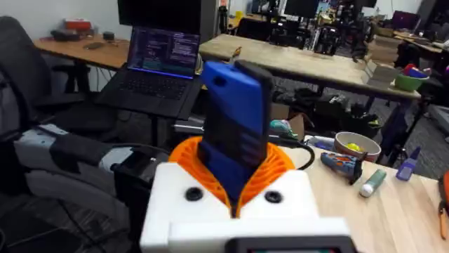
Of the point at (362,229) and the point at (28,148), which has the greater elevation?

The point at (28,148)

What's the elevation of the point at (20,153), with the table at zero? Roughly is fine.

Around 17 cm

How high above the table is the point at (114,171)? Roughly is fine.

Around 20 cm

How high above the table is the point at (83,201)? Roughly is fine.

Around 11 cm

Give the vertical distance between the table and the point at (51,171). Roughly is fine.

Around 15 cm

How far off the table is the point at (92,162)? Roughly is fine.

Around 19 cm

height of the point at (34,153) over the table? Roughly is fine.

Around 18 cm

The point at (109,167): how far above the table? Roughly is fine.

Around 20 cm

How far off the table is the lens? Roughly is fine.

Around 43 cm

